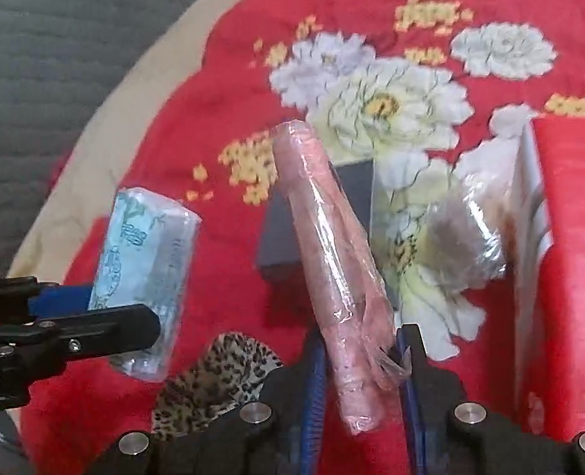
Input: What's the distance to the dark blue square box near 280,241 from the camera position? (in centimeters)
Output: 25 cm
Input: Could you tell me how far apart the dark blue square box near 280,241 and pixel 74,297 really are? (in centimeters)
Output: 13 cm
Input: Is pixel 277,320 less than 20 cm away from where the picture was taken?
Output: No
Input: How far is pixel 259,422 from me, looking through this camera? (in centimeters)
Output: 8 cm
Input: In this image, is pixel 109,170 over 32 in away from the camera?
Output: No
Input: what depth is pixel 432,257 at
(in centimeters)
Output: 26 cm
